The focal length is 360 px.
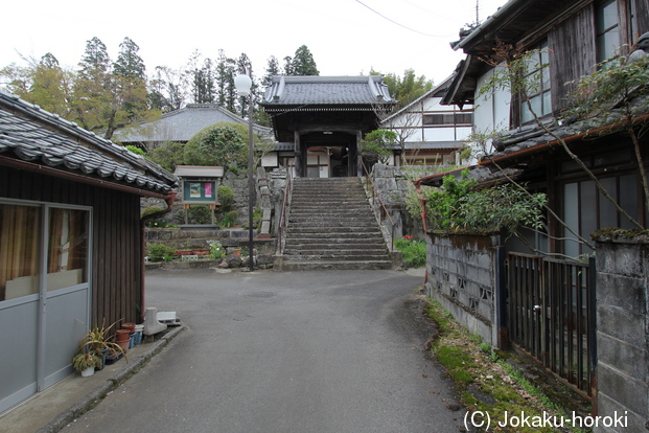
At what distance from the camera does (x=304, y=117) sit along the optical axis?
64.3ft

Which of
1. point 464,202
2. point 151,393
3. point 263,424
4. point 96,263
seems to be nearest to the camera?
point 263,424

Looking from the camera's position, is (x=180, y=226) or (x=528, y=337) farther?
(x=180, y=226)

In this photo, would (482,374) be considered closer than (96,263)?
Yes

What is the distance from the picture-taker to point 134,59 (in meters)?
40.0

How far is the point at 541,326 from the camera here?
377 centimetres

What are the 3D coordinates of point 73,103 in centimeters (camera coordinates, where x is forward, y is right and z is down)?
(1609, -1110, -502)

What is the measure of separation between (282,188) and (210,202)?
10.9ft

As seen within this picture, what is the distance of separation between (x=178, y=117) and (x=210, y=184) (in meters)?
20.7

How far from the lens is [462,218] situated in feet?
19.7

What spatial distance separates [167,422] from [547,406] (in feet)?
11.4

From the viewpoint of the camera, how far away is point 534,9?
6813 millimetres

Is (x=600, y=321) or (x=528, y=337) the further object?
(x=528, y=337)

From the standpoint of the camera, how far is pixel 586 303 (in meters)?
3.11

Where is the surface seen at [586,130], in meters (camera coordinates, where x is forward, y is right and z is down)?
(3.82, 2.76, -0.91)

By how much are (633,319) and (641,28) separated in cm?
509

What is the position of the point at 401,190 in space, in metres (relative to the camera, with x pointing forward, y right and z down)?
(15.53, 3.32, -1.10)

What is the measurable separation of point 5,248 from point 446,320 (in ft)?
19.9

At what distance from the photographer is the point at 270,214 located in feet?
48.9

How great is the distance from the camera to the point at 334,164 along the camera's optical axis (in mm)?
27636

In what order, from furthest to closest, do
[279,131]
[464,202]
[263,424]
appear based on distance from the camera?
1. [279,131]
2. [464,202]
3. [263,424]

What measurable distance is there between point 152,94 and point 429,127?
31.3m

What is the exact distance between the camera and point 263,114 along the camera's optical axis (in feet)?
115
